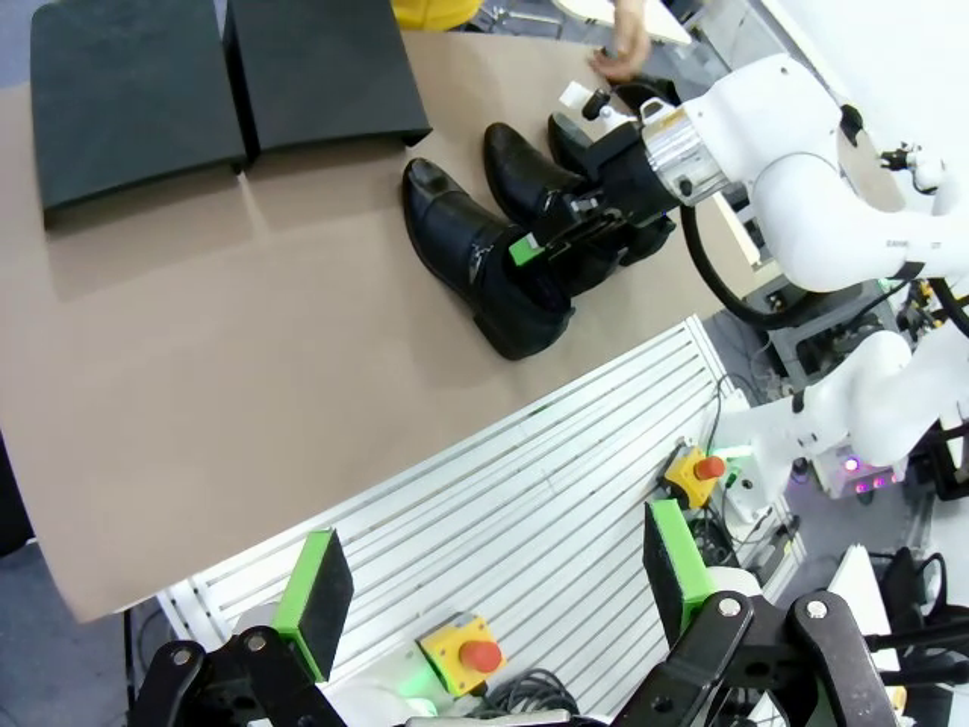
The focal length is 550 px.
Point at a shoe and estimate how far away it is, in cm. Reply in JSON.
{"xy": [520, 306], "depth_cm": 57.9}
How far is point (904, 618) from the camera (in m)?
1.805
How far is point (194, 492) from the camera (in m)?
0.425
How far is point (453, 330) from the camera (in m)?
0.612
